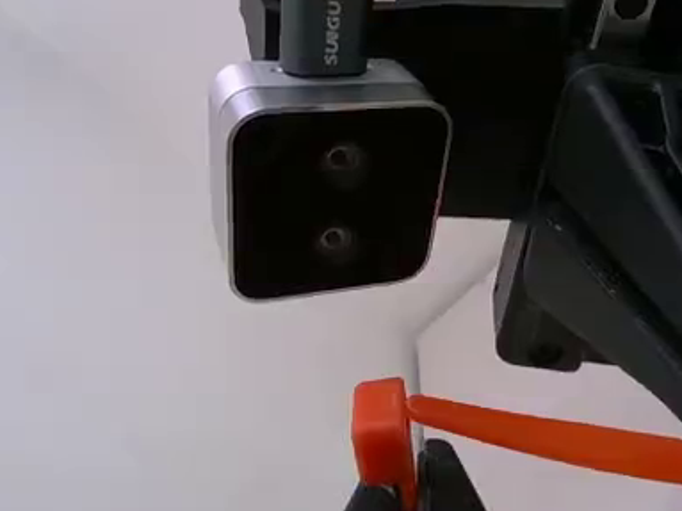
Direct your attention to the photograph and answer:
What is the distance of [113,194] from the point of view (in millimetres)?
804

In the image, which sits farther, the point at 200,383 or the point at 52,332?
the point at 200,383

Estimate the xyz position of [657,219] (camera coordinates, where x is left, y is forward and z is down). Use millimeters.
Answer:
(-46, 96, -5)

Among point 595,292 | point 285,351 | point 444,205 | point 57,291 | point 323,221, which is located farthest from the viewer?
point 285,351

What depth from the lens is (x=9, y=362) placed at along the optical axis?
0.55 metres

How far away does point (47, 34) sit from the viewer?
91.2cm

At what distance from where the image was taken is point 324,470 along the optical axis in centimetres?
70.8

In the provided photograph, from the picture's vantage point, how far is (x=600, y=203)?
0.359 feet

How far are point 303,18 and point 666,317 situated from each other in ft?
0.26

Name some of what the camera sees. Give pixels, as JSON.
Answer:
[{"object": "red cable tie", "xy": [592, 446]}]

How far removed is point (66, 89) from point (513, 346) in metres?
0.87

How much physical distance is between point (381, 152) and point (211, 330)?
641 millimetres

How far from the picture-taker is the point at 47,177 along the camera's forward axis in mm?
744

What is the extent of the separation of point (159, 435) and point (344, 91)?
1.720ft

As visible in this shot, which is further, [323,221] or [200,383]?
[200,383]

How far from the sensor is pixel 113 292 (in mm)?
687

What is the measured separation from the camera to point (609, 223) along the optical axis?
0.11m

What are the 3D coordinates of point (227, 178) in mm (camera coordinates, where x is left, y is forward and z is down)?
(20, 126, -14)
